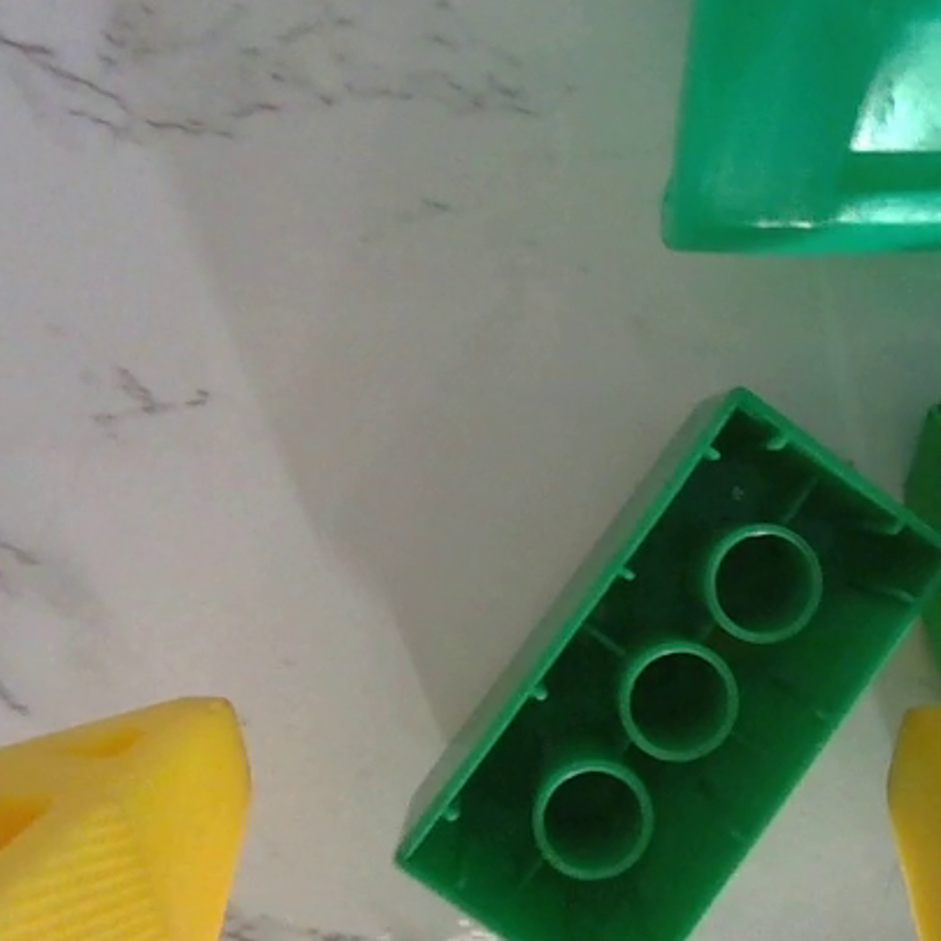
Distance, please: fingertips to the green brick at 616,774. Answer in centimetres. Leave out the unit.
0.7
